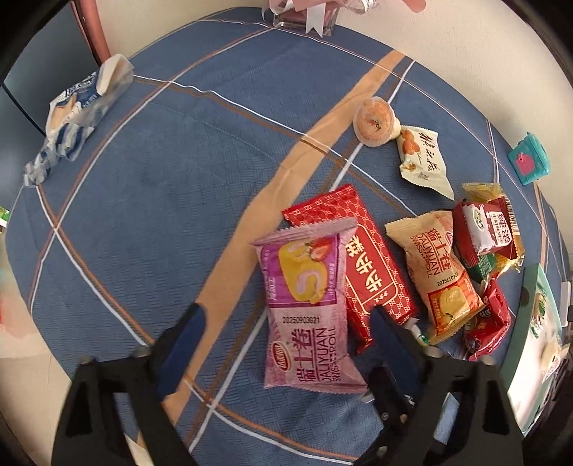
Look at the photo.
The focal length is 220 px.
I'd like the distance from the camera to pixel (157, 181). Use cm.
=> 15.4
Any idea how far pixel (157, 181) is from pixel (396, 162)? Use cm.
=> 21.4
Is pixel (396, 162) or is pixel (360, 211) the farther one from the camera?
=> pixel (396, 162)
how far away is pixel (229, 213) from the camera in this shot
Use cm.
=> 15.3
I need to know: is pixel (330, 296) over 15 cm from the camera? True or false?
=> False
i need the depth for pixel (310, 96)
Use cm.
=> 19.0
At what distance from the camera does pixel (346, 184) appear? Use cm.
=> 16.6
